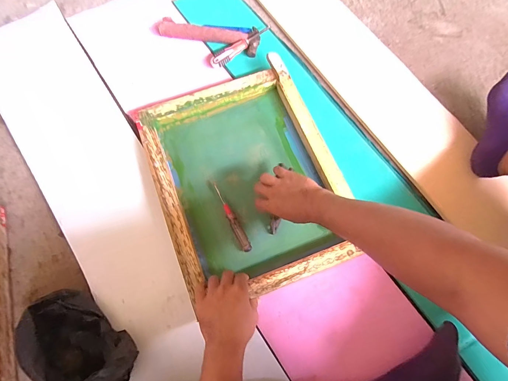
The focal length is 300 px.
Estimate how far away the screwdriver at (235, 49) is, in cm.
74.6
